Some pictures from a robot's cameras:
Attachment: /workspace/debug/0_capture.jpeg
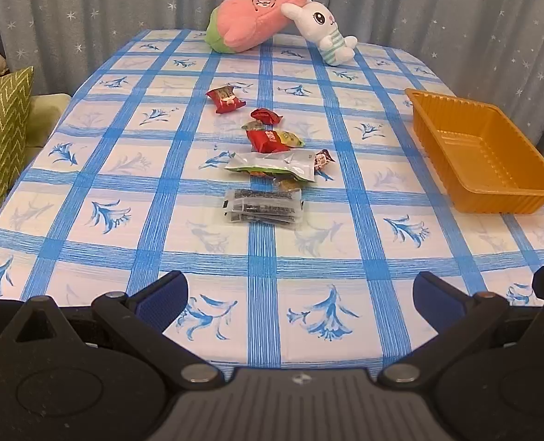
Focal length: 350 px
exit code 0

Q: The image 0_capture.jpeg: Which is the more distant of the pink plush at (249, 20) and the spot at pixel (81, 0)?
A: spot at pixel (81, 0)
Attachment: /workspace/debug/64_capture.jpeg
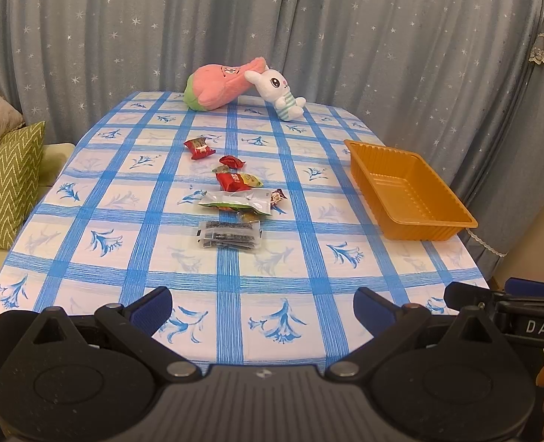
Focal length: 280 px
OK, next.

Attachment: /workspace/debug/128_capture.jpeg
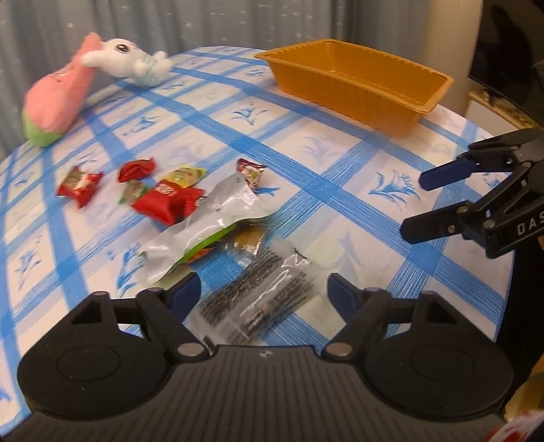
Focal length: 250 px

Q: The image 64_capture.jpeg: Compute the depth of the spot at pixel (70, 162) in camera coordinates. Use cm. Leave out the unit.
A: 46.5
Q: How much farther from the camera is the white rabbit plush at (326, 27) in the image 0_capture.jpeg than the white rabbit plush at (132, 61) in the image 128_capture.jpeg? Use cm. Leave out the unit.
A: 27.3
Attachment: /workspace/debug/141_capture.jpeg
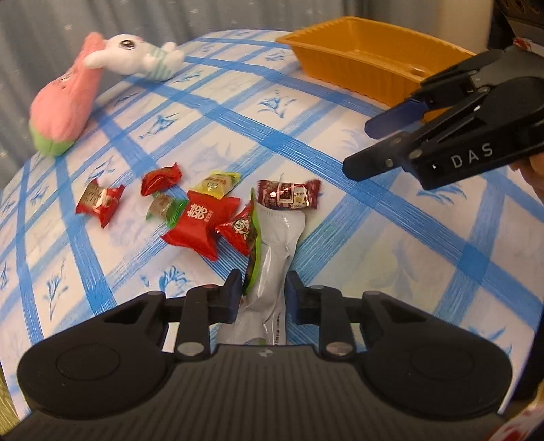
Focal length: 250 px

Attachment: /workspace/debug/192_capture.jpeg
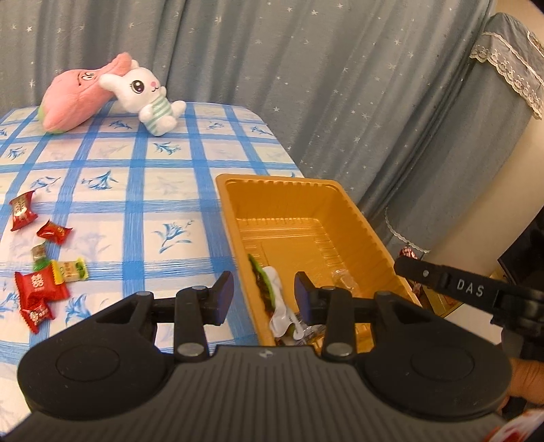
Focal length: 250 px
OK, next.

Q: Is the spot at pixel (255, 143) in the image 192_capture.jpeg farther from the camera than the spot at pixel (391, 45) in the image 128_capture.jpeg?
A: Nope.
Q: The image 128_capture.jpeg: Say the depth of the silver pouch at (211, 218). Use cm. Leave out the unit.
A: 18.9
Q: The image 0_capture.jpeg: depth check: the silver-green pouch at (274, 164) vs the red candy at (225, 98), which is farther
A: red candy
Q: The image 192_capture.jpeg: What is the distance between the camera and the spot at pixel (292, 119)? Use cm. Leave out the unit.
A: 86.0
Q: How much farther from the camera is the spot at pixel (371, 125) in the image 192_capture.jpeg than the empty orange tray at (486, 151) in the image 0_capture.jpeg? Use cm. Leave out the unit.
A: 45.0
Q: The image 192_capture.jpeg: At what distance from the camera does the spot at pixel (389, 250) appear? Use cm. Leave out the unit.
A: 123.5
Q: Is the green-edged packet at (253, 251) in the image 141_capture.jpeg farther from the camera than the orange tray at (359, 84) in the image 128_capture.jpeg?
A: Nope.
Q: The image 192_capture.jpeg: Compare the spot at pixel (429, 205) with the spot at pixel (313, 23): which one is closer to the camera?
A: spot at pixel (313, 23)
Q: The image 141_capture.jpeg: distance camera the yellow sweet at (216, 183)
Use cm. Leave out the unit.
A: 21.6
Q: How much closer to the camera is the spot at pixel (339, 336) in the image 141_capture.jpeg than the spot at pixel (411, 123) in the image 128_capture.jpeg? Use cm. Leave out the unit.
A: 17.8
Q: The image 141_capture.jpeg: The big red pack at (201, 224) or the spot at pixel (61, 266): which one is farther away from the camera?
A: spot at pixel (61, 266)
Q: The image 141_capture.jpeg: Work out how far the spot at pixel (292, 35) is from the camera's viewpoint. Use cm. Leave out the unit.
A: 30.0
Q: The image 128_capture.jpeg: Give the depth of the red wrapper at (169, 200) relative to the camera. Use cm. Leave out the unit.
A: 19.8
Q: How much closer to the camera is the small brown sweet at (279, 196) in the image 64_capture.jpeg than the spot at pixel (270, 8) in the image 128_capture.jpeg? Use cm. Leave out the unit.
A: 38.7
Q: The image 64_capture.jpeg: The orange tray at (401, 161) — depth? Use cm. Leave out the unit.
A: 60.2
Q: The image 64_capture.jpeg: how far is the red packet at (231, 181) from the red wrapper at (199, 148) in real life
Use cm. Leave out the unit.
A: 13.6
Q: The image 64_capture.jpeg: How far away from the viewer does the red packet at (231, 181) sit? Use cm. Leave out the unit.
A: 44.6
